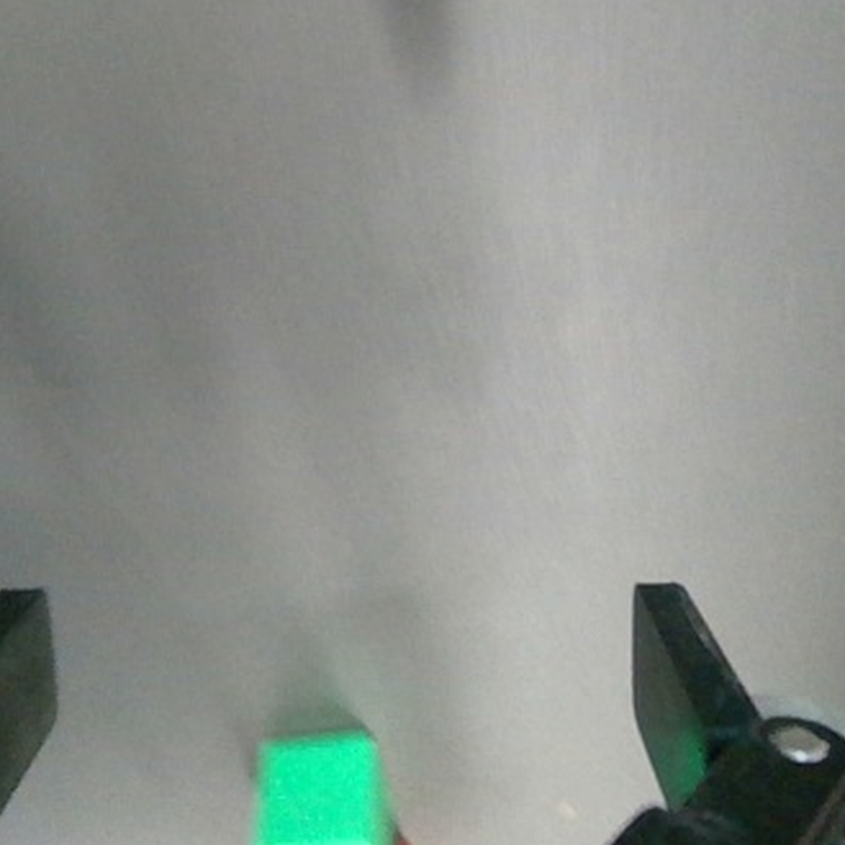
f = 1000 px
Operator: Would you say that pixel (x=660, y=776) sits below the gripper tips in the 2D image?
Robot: Yes.
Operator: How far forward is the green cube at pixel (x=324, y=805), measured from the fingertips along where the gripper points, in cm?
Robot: Approx. 12.6cm.
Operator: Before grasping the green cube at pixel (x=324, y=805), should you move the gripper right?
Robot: No.
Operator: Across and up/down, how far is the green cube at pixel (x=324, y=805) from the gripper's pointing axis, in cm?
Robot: Left 1.5cm / down 10.9cm.
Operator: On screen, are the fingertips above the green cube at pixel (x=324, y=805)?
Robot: Yes.
